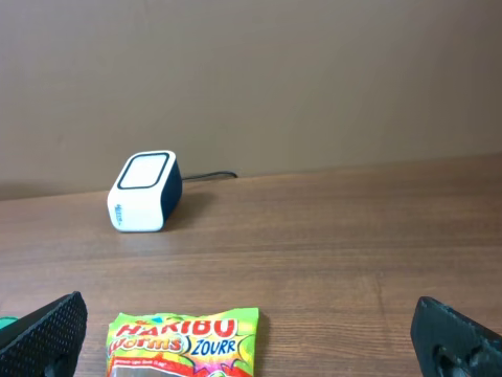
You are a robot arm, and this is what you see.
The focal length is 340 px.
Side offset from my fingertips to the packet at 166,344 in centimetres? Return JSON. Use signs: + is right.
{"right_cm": -6.8}
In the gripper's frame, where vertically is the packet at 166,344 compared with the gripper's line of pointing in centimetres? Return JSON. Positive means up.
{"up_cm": -16.1}
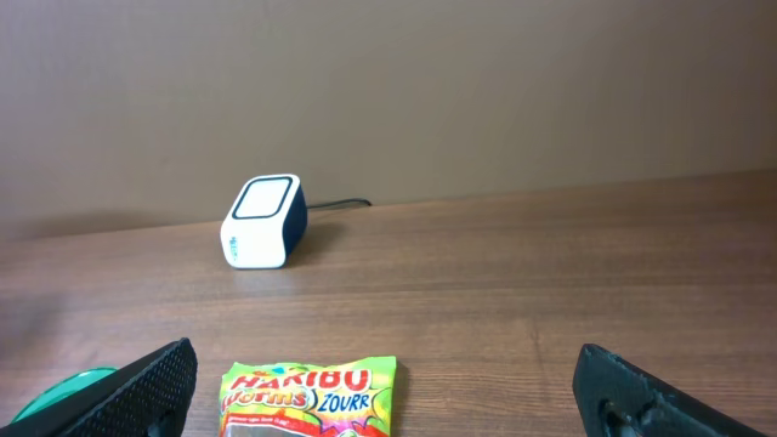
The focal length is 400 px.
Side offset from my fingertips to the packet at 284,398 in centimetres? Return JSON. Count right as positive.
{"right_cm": -7.2}
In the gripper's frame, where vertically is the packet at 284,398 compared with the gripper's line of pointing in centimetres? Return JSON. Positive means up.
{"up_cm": -16.1}
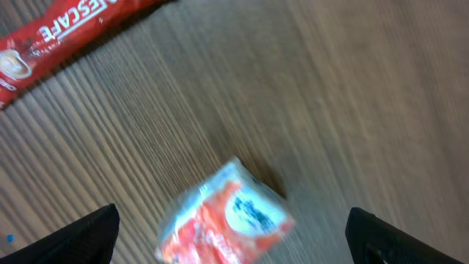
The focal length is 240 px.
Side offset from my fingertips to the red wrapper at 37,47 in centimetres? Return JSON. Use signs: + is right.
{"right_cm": -11.0}
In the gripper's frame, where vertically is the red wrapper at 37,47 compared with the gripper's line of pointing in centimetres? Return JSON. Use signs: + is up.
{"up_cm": 5.9}
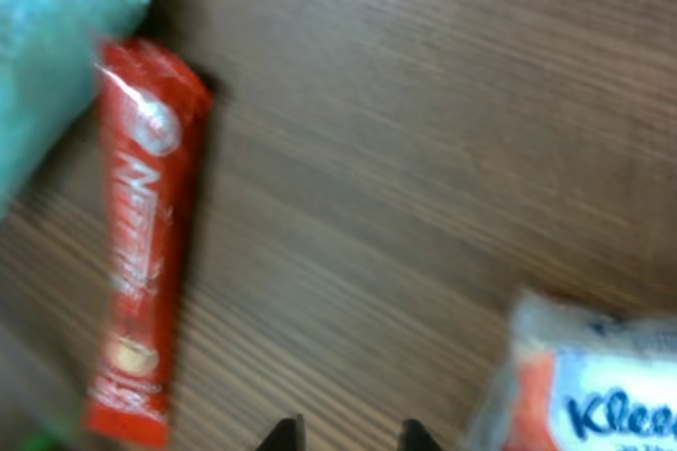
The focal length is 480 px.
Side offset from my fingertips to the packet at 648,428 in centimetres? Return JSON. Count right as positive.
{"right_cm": 5.2}
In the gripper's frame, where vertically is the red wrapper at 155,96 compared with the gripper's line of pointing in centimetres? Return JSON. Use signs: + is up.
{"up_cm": 5.8}
